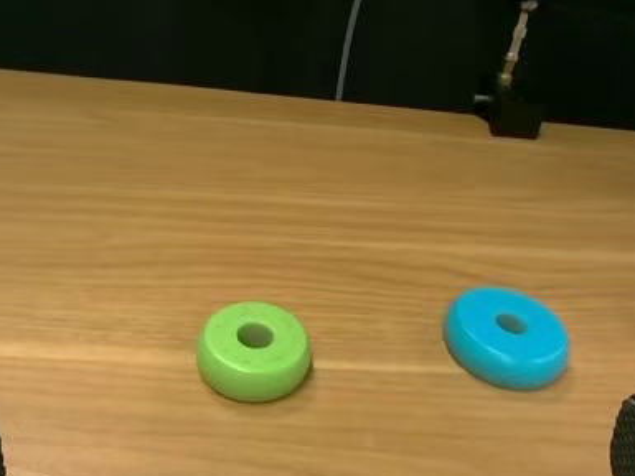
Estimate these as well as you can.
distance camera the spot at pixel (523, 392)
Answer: 12.7in
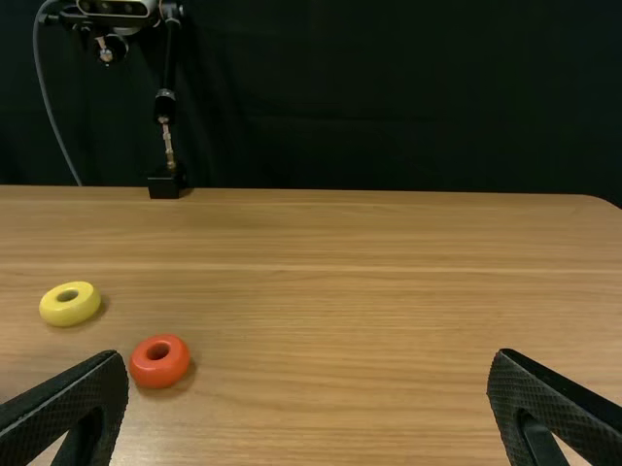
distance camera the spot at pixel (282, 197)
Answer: 23.5in
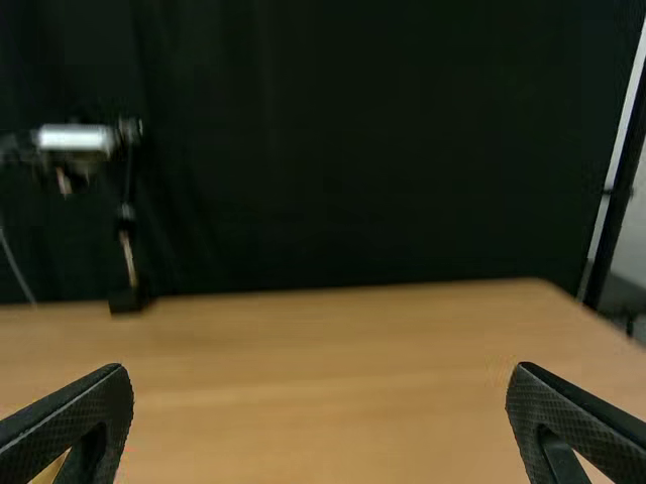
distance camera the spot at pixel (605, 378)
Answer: 18.0in
